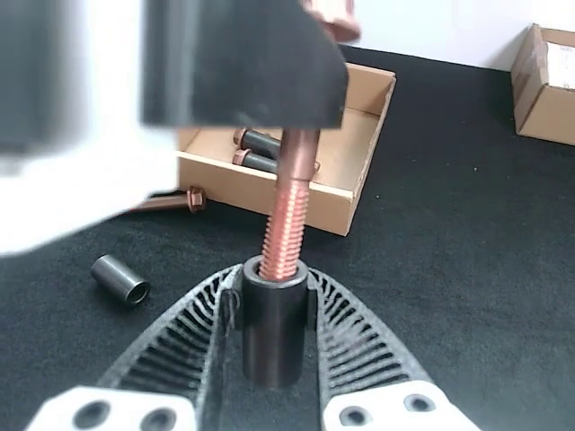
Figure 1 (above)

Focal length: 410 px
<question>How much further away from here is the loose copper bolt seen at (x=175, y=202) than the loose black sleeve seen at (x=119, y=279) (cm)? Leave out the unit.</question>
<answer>5.3</answer>
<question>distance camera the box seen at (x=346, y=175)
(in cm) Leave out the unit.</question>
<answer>33.0</answer>
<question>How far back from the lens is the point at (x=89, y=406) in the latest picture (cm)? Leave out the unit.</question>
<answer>7.2</answer>
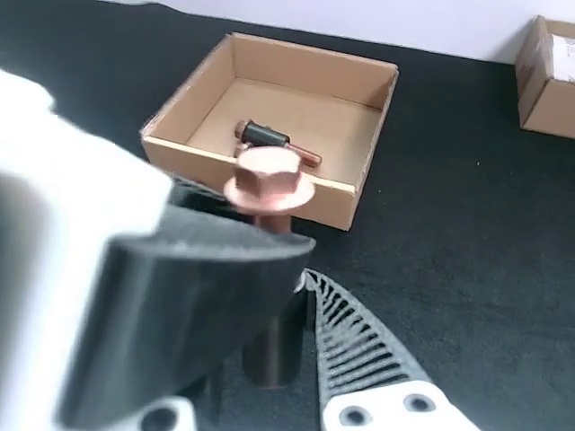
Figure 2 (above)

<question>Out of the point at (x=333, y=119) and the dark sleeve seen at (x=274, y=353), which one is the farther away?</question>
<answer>point at (x=333, y=119)</answer>
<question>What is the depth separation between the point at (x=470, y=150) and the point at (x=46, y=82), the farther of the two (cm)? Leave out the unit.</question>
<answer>6.1</answer>
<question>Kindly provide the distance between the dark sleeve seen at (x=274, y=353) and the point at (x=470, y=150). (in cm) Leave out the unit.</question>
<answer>29.7</answer>
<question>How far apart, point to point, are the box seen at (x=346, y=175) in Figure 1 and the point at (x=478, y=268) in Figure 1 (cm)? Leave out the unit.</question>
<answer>11.8</answer>
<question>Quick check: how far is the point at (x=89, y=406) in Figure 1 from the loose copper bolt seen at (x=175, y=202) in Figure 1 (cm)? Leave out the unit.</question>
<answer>23.7</answer>
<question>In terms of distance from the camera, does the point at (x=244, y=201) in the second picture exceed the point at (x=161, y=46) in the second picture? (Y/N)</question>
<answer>N</answer>
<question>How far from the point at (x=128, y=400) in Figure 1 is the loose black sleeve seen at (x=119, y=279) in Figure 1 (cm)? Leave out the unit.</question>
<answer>18.9</answer>
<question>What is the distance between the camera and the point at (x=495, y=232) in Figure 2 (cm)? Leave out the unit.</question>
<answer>29.1</answer>
